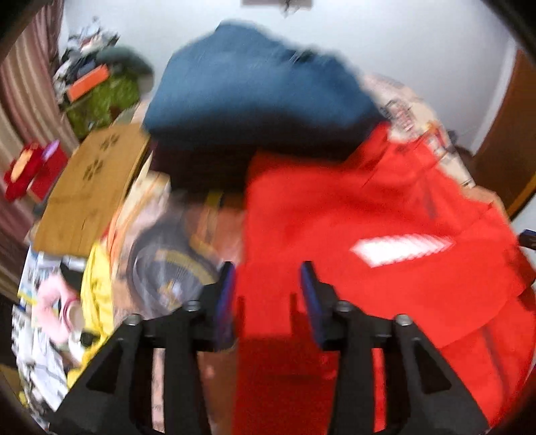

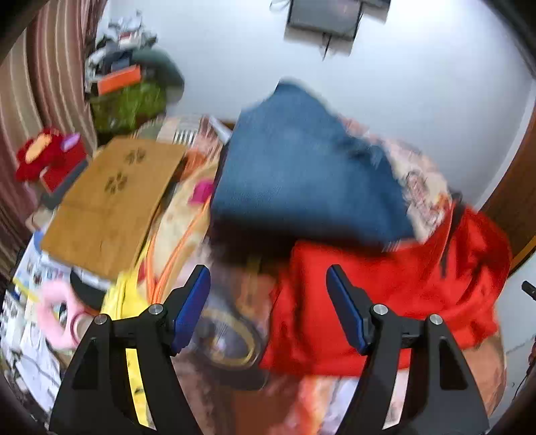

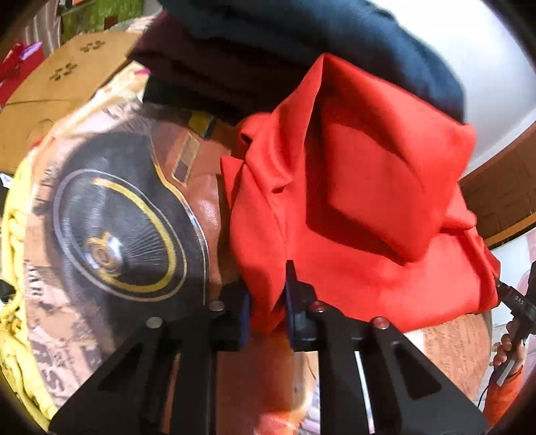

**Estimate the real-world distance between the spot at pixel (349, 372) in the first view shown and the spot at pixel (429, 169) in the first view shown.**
The straight-line distance between the spot at pixel (349, 372) in the first view shown and the spot at pixel (429, 169) in the first view shown is 0.364 meters.

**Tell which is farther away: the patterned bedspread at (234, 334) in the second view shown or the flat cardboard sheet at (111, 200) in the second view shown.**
Of the patterned bedspread at (234, 334) in the second view shown and the flat cardboard sheet at (111, 200) in the second view shown, the more distant from the viewpoint is the flat cardboard sheet.

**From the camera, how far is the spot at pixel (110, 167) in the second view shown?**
The spot at pixel (110, 167) in the second view shown appears at a camera distance of 0.496 meters.

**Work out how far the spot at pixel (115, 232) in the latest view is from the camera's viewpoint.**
The scene depth at the spot at pixel (115, 232) in the latest view is 0.099 meters.

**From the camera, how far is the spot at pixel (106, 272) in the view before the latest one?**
From where the picture was taken, the spot at pixel (106, 272) in the view before the latest one is about 0.325 meters away.

